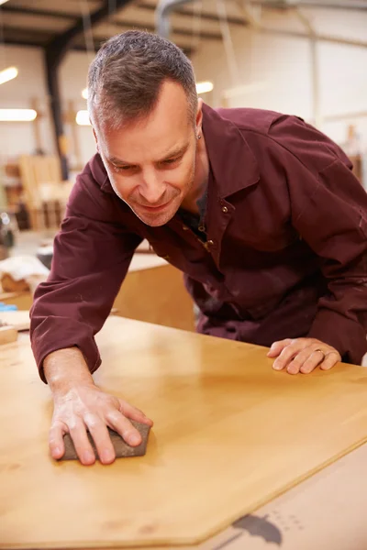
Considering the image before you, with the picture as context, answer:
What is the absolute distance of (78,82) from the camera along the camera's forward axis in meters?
11.8

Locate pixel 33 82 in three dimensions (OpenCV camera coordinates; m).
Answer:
(-3.02, -3.87, 11.38)

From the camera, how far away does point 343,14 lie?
9930 millimetres

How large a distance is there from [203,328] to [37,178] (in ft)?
32.1

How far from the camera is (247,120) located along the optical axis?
127cm

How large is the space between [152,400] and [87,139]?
38.4ft

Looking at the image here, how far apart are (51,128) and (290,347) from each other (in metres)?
11.2

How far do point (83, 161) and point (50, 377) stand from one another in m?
11.5

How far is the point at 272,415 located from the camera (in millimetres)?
878

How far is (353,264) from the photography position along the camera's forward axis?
123cm

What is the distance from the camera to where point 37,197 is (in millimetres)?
10141

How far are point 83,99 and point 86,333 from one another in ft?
37.4

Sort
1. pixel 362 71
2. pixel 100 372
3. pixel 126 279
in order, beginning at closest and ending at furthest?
pixel 100 372
pixel 126 279
pixel 362 71

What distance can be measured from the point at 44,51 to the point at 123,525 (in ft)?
39.9

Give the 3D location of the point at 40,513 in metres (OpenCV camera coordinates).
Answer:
(-0.17, 0.28, 0.67)

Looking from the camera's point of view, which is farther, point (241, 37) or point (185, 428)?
point (241, 37)

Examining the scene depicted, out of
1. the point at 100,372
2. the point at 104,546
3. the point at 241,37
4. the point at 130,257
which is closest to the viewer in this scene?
the point at 104,546

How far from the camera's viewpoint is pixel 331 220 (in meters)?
1.19

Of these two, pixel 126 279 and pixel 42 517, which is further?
pixel 126 279

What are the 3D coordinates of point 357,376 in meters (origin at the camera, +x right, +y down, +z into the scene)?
(0.31, 0.18, 1.02)

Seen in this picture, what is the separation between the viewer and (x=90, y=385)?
0.99 meters

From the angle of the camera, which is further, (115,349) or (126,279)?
(126,279)

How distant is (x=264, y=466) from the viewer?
0.73 m
